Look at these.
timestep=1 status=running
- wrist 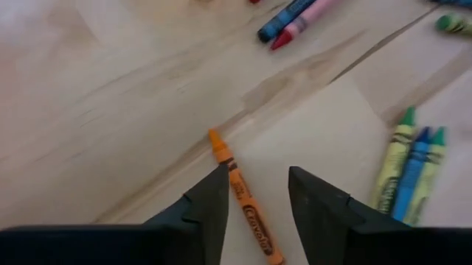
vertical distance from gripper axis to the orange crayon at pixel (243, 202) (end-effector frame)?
22 mm down
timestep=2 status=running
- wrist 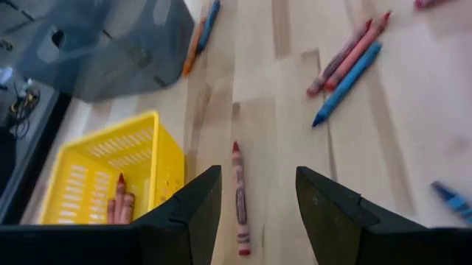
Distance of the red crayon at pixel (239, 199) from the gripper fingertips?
87 mm
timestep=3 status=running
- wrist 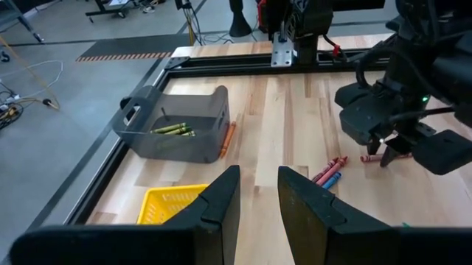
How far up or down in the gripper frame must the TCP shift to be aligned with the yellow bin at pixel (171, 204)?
169 mm down
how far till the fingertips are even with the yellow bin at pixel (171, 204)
209 mm
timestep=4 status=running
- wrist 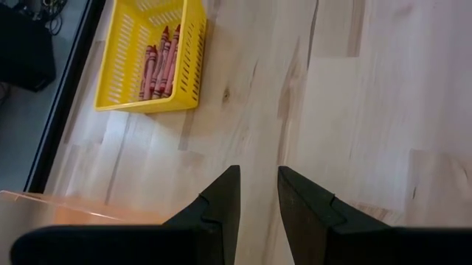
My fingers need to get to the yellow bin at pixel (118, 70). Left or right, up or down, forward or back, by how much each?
156 mm left, 31 mm up and 200 mm forward
